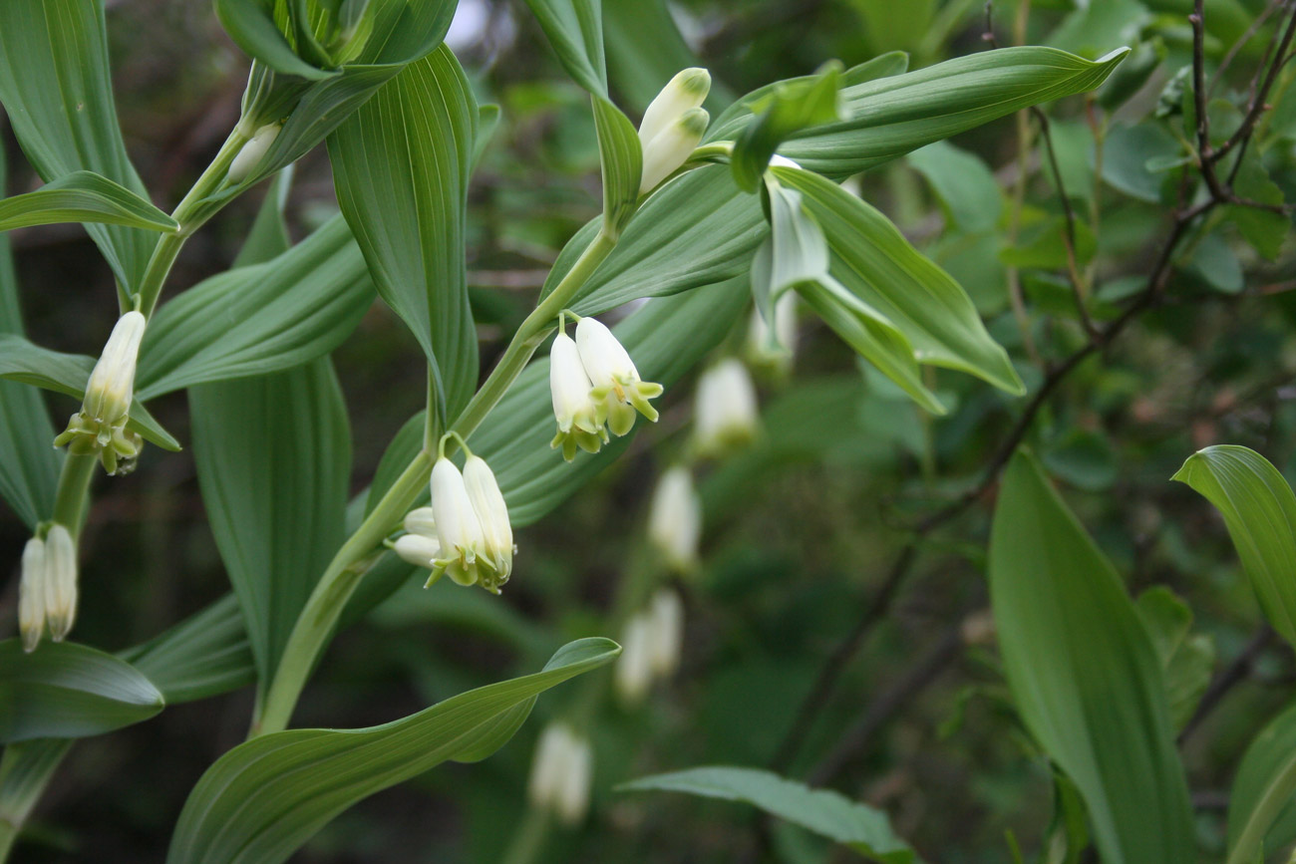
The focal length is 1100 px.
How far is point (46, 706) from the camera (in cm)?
17.3
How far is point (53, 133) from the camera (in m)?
0.156
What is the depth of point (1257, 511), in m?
0.164
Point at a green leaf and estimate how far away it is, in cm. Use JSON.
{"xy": [418, 207], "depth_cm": 15.5}
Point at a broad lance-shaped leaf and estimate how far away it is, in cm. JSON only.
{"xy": [932, 104], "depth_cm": 14.5}
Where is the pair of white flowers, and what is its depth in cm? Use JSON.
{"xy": [109, 402], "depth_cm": 14.3}
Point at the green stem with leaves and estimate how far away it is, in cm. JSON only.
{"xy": [405, 496], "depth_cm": 16.3}
